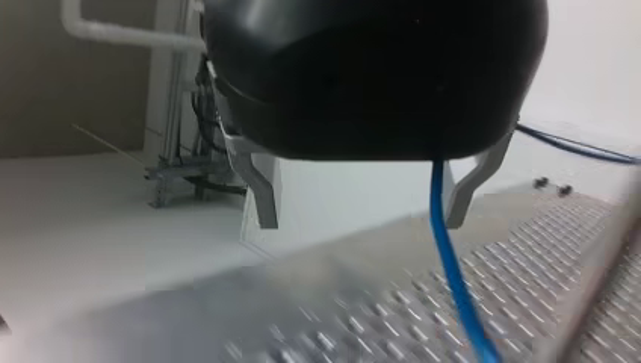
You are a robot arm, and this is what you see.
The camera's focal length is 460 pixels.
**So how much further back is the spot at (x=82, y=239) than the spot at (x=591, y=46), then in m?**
Behind the spot at (x=591, y=46), at a greater camera distance, sits the spot at (x=82, y=239), by 0.35 m.

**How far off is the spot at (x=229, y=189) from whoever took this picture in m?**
Along the camera's viewing axis, the spot at (x=229, y=189) is 1.99 m out.

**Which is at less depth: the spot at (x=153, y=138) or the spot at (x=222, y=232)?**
In the comparison between the spot at (x=153, y=138) and the spot at (x=222, y=232), the closer to the camera is the spot at (x=222, y=232).

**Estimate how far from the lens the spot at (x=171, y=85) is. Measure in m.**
In camera coordinates, the spot at (x=171, y=85) has a depth of 1.76 m.

